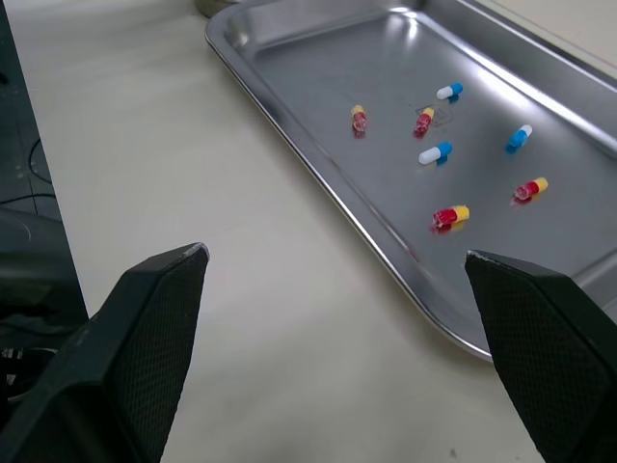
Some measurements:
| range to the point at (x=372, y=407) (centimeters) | 14 |
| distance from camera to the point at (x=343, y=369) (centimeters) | 15 |
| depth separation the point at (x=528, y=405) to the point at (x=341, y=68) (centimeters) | 20 |
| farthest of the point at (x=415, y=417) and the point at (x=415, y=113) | point at (x=415, y=113) |
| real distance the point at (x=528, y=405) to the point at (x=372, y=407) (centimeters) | 8 |
